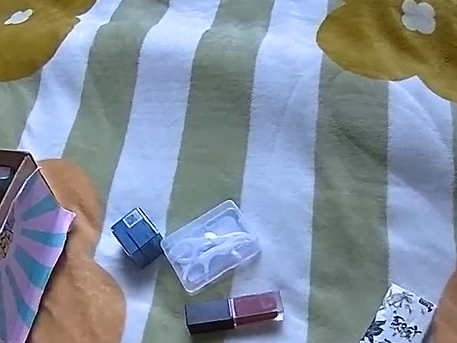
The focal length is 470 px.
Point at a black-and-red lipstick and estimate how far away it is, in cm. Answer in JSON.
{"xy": [235, 310], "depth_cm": 39.0}
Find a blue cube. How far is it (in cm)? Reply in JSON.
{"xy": [136, 237], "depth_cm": 41.9}
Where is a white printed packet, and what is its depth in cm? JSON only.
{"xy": [397, 329], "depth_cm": 35.7}
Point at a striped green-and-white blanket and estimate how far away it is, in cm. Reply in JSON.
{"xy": [297, 122], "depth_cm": 45.8}
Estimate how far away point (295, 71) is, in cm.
47.0
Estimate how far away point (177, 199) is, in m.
0.462
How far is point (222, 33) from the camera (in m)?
0.522
